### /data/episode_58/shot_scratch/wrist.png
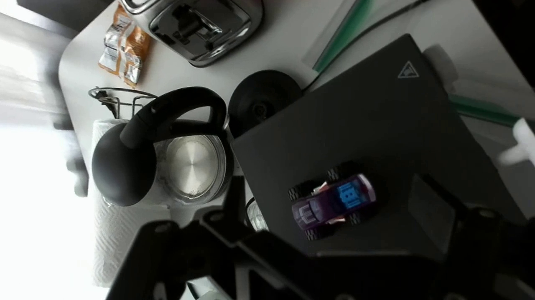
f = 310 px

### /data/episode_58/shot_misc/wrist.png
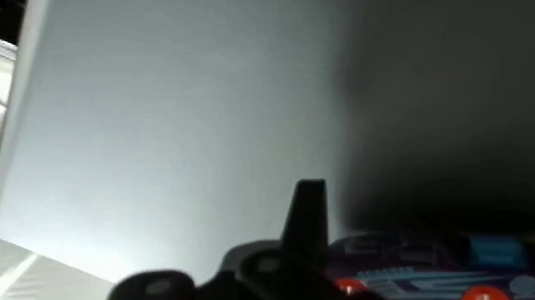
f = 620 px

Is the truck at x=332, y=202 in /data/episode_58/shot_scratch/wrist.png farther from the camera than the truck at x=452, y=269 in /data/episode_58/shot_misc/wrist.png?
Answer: Yes
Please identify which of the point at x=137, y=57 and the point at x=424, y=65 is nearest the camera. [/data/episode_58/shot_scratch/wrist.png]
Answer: point at x=424, y=65
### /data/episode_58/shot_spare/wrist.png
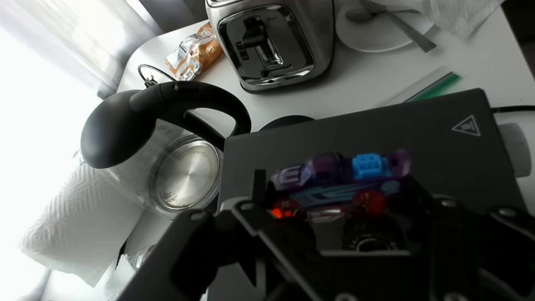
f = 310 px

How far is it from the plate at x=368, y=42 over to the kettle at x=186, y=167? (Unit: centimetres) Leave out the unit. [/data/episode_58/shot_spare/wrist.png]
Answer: 37.0
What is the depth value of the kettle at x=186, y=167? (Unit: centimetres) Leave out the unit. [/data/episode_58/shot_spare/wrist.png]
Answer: 51.0
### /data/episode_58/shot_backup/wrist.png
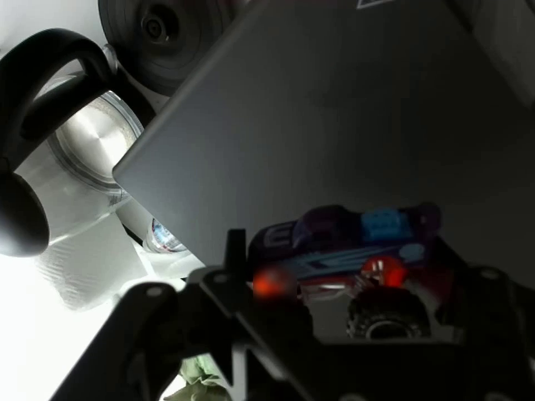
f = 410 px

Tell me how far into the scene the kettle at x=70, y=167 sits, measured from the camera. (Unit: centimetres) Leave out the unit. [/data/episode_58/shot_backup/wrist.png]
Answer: 50.9
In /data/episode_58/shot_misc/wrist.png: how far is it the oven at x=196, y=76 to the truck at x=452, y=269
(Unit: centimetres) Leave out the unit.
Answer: 8.5
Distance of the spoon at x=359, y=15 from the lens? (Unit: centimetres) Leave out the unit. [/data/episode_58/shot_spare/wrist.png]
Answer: 54.7
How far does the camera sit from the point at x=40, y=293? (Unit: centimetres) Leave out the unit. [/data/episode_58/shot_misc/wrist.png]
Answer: 54.0
